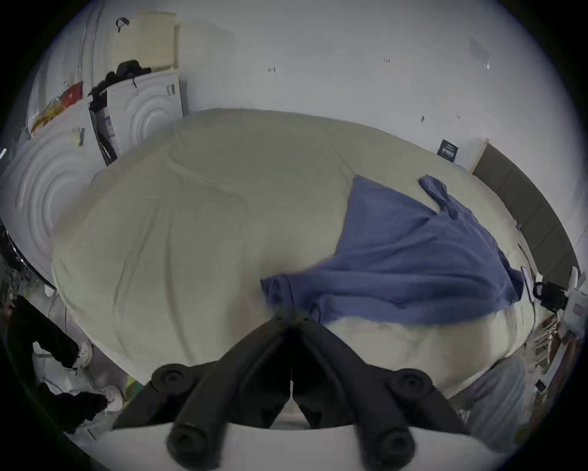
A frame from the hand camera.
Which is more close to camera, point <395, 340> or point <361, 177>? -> point <395, 340>
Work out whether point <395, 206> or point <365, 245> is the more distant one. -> point <395, 206>
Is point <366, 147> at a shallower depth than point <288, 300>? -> no
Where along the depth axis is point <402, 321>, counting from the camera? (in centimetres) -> 17.2 centimetres
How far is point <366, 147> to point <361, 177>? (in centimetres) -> 25.9 centimetres
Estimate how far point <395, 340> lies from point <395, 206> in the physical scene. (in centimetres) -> 24.9 centimetres
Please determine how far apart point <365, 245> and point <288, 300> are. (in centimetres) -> 14.0 centimetres
